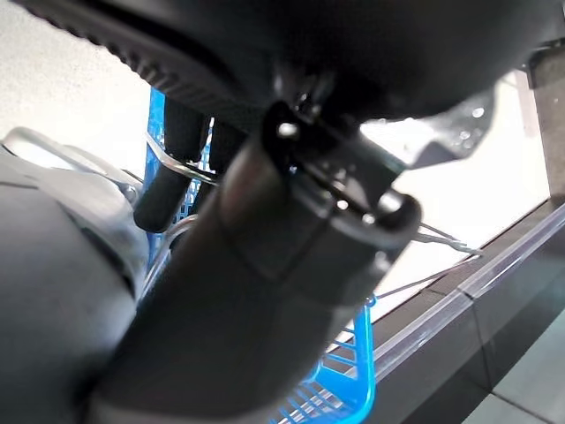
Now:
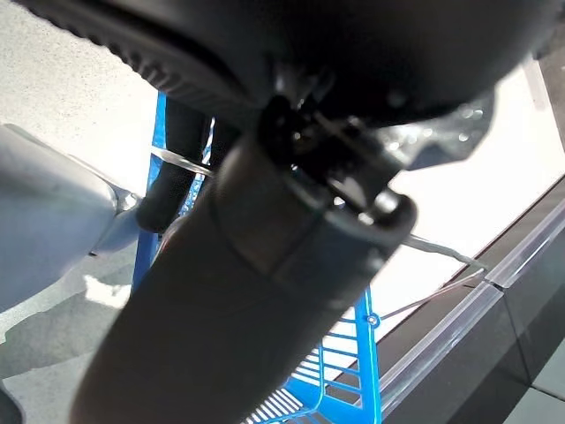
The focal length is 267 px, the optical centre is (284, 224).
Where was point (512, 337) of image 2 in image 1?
[477, 345]
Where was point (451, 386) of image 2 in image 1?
[415, 382]
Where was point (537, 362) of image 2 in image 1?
[498, 371]
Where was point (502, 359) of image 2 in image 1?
[466, 363]
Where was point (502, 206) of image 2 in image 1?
[483, 223]
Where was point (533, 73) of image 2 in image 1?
[527, 101]
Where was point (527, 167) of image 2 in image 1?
[510, 189]
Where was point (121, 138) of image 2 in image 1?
[131, 118]
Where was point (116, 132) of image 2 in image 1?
[126, 111]
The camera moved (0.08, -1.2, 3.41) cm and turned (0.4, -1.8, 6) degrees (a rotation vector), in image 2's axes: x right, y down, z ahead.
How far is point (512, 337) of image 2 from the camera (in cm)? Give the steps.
Same point in image 1: (477, 345)
Lens distortion: small
Corrected for the turn = (477, 345) rotated by (-0.4, 1.8, -6) degrees = (503, 328)
Parallax in x = 503 - 512 = -9 px, too small to triangulate
Depth by eye ≈ 65.8 cm
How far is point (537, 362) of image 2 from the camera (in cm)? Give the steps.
Same point in image 1: (498, 371)
Lens distortion: small
Corrected for the turn = (498, 371) rotated by (-0.4, 1.8, -6) degrees = (528, 353)
Parallax in x = 528 - 537 = -9 px, too small to triangulate
Depth by eye ≈ 69.9 cm
